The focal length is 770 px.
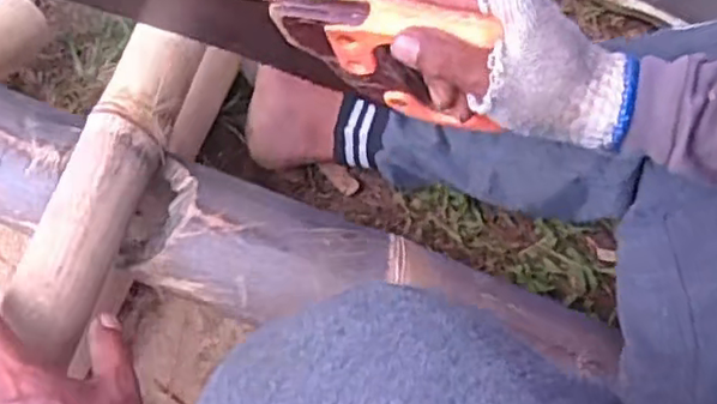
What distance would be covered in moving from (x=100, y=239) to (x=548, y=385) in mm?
338

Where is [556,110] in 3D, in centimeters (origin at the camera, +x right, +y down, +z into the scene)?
(10.8, -5.2, 43.5)

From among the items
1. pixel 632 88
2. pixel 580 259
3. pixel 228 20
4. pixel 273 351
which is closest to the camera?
pixel 273 351

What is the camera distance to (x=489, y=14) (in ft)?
1.446

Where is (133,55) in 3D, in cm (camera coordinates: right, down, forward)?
(-16.5, -10.7, 53.9)

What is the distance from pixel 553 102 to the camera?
43.2 centimetres

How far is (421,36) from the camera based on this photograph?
1.426ft

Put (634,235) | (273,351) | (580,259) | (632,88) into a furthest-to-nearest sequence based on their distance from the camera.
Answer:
1. (580,259)
2. (634,235)
3. (632,88)
4. (273,351)

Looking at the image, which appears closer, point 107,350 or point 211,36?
point 107,350

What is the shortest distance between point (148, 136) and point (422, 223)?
0.289 meters

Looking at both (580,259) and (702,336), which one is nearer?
(702,336)

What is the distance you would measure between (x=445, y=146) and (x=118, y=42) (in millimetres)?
351

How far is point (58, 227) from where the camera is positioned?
48.7 cm

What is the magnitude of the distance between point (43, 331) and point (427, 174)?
1.074 feet

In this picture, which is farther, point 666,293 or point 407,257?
point 407,257

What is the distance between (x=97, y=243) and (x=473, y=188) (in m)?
0.307

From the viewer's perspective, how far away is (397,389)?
20.3cm

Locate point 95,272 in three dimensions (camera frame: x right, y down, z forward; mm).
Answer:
(-169, 45, 484)

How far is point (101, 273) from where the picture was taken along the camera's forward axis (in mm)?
489

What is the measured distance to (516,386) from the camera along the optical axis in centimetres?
21.8

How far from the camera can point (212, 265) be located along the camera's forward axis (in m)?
0.531

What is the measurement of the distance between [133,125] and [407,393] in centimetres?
37.0

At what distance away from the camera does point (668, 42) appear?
0.596 meters
